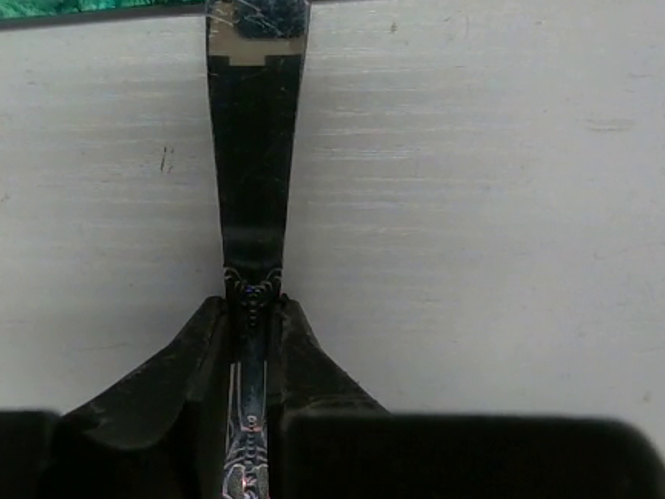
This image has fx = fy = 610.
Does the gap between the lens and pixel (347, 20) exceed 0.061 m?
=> yes
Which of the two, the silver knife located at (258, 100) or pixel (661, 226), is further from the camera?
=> pixel (661, 226)
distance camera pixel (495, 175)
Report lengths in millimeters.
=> 147 mm
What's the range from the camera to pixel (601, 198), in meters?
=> 0.153 m
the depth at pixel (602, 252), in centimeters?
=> 15.8 cm
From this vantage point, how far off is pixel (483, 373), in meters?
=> 0.166 m
